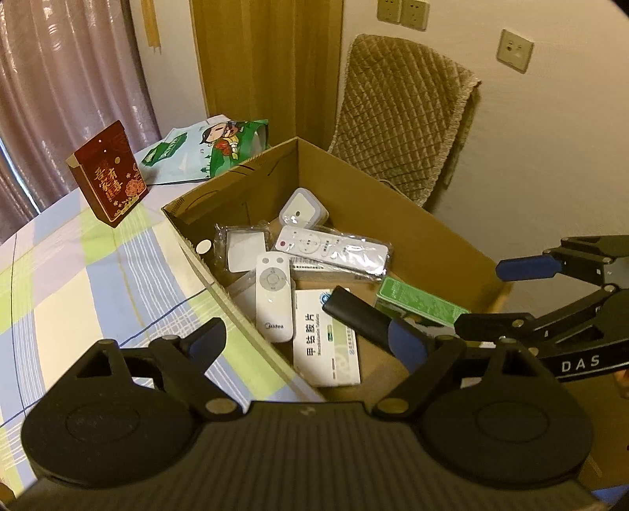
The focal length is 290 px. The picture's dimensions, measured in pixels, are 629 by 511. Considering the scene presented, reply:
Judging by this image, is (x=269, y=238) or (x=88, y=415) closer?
(x=88, y=415)

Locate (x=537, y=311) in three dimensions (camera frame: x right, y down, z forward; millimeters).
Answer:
(785, 209, 760)

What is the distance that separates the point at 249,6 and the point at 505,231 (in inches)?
37.73

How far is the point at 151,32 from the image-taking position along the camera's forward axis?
0.679 meters

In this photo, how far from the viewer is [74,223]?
46.5cm

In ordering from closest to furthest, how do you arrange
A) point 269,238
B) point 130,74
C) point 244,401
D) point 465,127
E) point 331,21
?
point 244,401 → point 269,238 → point 465,127 → point 331,21 → point 130,74

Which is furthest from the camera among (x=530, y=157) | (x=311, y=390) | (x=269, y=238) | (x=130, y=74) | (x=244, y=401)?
(x=130, y=74)

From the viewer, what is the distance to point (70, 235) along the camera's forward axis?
0.446 metres

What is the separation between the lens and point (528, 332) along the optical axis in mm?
116

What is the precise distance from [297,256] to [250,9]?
2.164ft

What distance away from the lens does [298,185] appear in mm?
461

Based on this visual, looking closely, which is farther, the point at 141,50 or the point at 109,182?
the point at 141,50

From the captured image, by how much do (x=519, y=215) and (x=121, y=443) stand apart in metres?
0.914

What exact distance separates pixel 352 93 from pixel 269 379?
0.849 m

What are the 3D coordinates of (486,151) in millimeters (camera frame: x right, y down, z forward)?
(490, -272, 668)

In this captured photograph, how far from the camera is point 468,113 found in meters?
0.626

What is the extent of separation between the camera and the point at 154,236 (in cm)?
44.8

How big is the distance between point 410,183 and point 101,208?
0.794m

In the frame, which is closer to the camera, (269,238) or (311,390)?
(311,390)

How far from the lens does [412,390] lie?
0.221ft

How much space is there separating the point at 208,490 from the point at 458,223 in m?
1.003

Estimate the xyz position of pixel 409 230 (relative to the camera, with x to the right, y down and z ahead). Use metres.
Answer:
(0.119, -0.024, 0.331)

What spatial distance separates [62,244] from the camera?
431 millimetres
